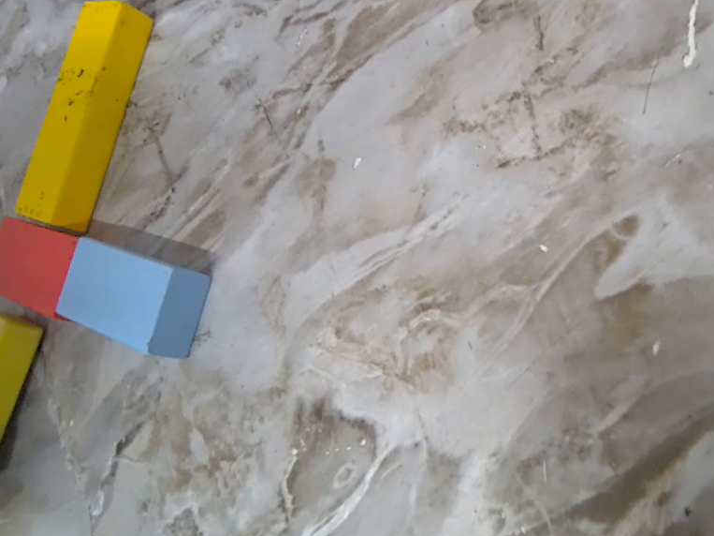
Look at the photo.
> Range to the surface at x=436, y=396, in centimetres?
17.6
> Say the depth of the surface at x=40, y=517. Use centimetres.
28.5
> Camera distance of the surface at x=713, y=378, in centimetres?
12.6
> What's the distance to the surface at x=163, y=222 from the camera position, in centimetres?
27.6
